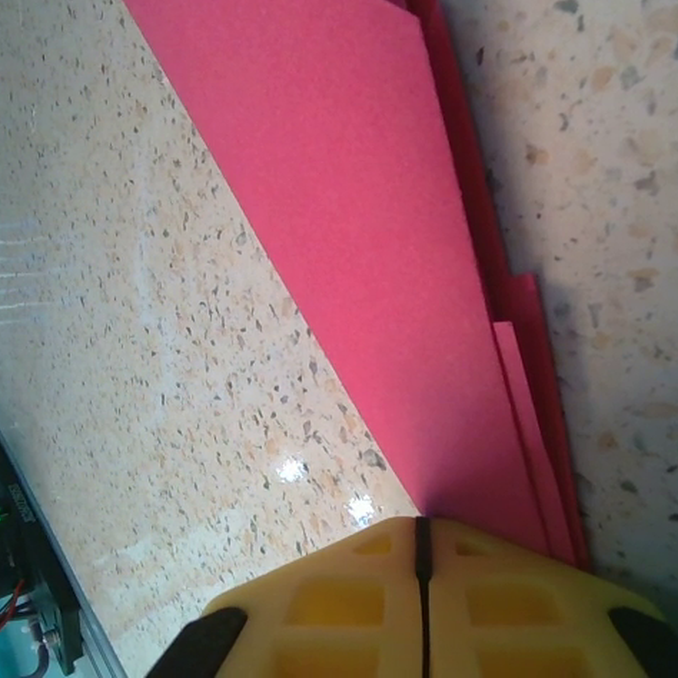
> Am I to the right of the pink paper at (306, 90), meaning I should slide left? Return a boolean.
true
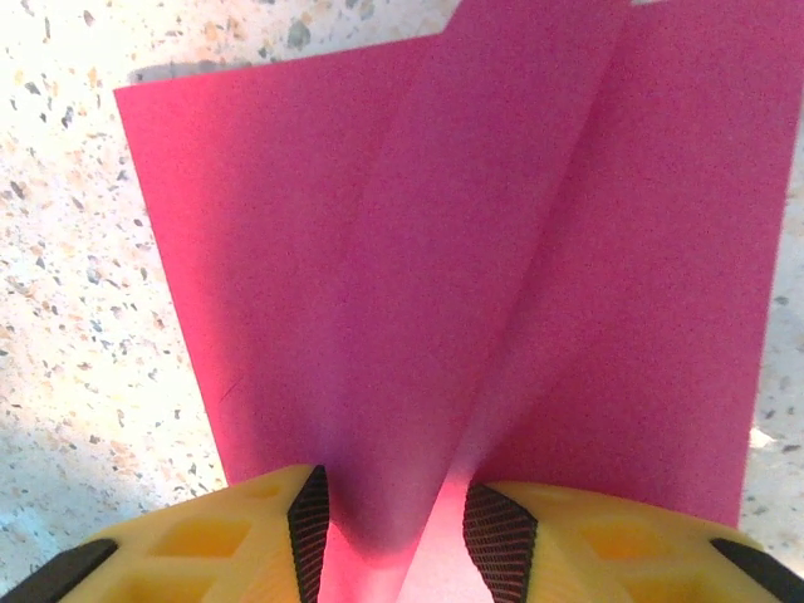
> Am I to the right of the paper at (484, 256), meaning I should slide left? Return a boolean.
false
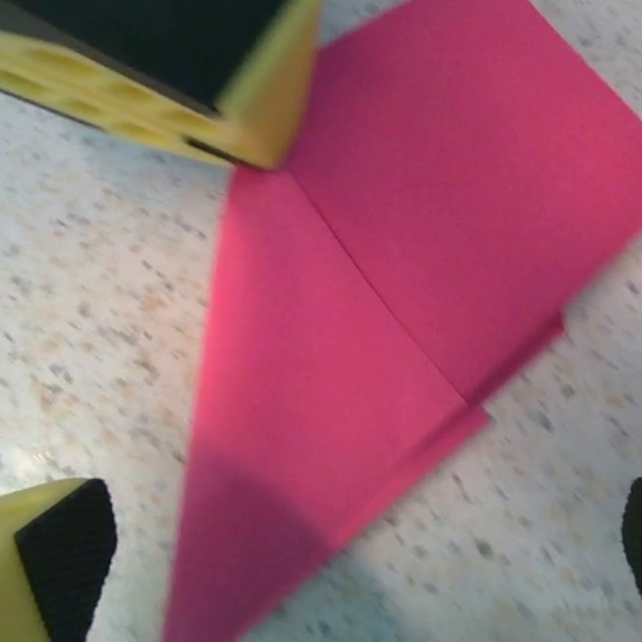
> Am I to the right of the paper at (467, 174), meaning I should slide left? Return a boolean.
false
